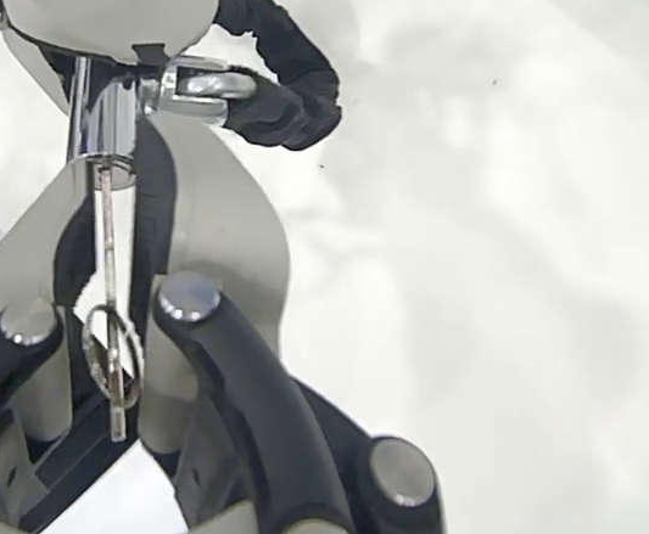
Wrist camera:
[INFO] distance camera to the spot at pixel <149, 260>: 3.8 inches
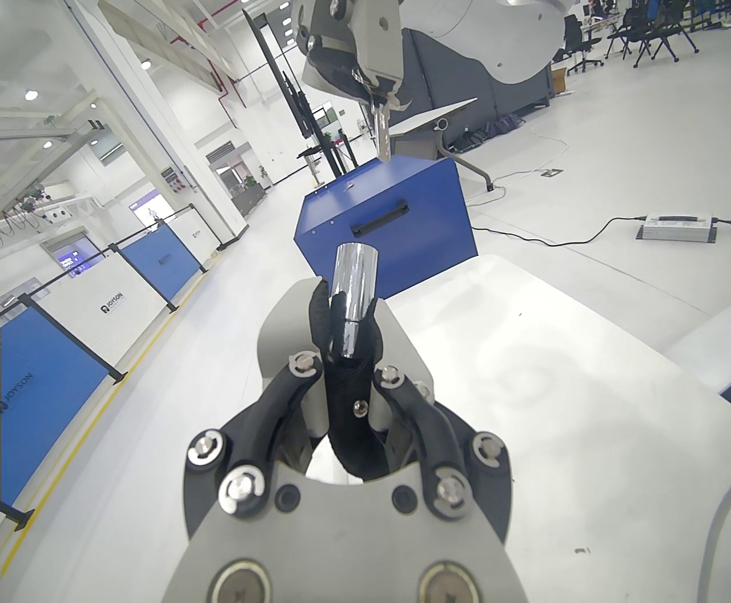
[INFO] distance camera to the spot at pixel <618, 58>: 149.3 inches
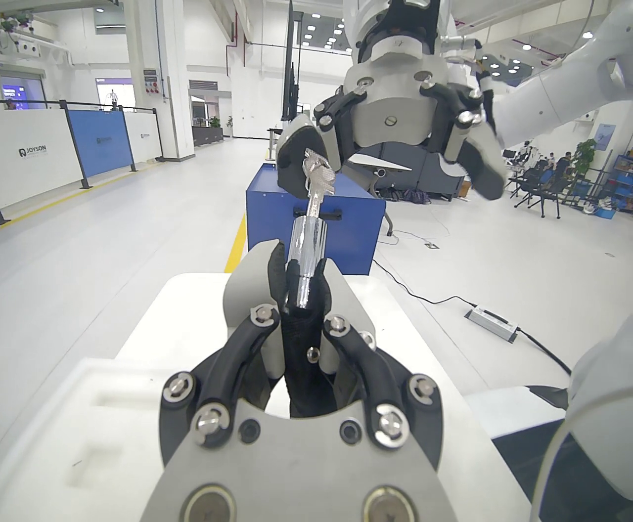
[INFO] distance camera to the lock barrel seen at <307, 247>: 4.8 inches
